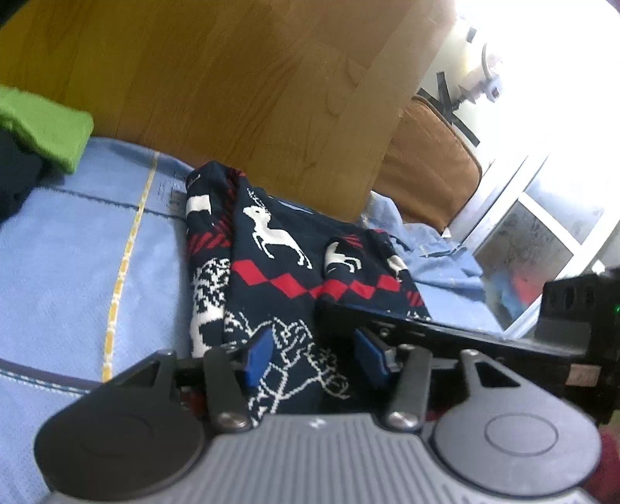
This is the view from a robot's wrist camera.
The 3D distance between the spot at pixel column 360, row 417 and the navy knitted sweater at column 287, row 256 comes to 0.16 m.
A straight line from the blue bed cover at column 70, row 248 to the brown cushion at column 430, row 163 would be 0.53 m long.
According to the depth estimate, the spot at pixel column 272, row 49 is 0.26 m from the camera.
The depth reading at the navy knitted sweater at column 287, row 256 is 0.21 m.
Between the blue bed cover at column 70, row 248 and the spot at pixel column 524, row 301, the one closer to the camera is the blue bed cover at column 70, row 248.
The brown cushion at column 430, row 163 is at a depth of 0.47 m.
